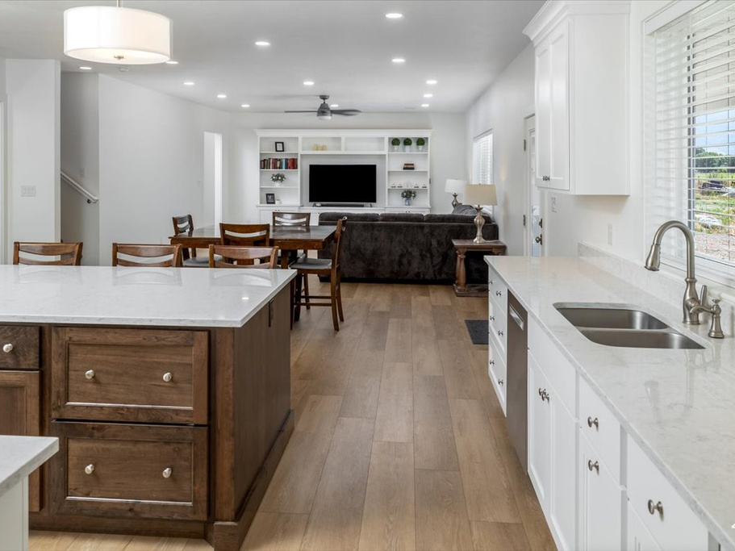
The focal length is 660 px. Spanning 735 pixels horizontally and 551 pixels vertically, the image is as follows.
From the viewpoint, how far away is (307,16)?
5.34 m

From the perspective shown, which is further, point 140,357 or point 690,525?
point 140,357

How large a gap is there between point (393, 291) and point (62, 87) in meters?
4.97

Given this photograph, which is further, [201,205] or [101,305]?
[201,205]

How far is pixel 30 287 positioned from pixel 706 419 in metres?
2.50

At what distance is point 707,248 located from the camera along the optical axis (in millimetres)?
2547

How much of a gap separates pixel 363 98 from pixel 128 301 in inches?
336

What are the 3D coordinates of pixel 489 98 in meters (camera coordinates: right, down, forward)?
(1.69, -2.46, 9.16)

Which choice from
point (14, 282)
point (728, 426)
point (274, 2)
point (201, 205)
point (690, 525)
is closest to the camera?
point (690, 525)

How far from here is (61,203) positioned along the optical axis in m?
8.45

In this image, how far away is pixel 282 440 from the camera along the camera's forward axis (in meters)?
3.08

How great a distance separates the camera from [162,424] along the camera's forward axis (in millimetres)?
2219

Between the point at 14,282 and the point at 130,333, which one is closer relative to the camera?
the point at 130,333

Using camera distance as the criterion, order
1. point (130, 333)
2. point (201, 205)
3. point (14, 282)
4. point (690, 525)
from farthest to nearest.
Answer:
point (201, 205) > point (14, 282) > point (130, 333) > point (690, 525)

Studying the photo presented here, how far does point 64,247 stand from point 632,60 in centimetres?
316

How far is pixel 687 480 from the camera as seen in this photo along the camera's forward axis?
107 centimetres

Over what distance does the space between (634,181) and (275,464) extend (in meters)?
2.16

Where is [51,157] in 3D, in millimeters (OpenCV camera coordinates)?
(-3677, -1369, 7555)

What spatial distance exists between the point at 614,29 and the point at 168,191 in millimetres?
8176

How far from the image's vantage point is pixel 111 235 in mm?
8574

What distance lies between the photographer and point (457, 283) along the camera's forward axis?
7.68 metres

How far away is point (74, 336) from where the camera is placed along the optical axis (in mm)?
2205

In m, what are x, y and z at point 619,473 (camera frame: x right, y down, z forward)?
(0.56, 0.44, 1.47)
